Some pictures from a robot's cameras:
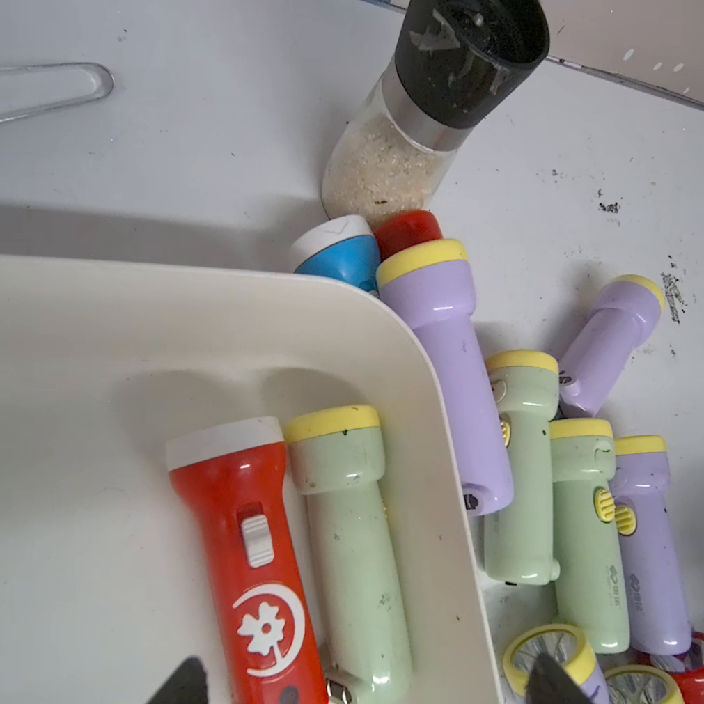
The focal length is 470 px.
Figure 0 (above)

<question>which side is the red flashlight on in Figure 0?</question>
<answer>left</answer>
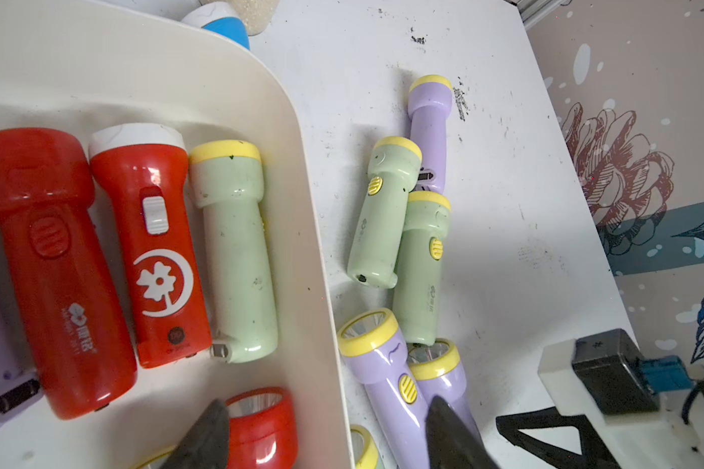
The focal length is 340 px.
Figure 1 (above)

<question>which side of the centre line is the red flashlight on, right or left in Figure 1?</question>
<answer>left</answer>
